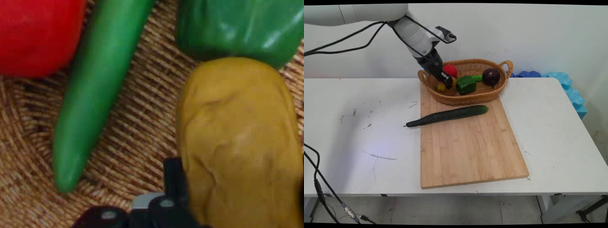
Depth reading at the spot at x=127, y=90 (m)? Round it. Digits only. 0.29
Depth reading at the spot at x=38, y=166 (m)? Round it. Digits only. 0.29
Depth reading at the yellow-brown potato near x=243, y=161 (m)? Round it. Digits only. 0.17
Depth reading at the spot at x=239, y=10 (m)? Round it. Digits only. 0.24
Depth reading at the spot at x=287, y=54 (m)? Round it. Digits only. 0.25
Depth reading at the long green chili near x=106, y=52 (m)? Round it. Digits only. 0.26
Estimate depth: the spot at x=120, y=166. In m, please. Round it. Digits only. 0.30
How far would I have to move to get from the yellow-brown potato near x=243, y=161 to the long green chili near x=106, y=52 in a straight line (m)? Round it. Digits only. 0.11
